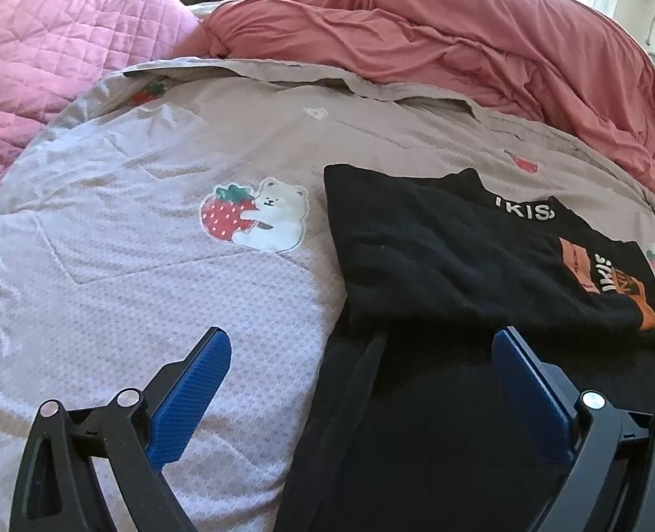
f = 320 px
Work out how far the spot at (163, 78) is from the camera's viewpoint. I need it in millimetres.
=> 383mm
Which of these is closer to the viewer: the spot at (155, 223) or the spot at (106, 154)?
=> The spot at (155, 223)
How far would I have to move to get from the spot at (163, 78) to the spot at (106, 154) in a straight line (millimetres)?
=> 193mm
Where along the depth axis is the spot at (465, 6), counting from the camera (millimetres)?
=> 434mm
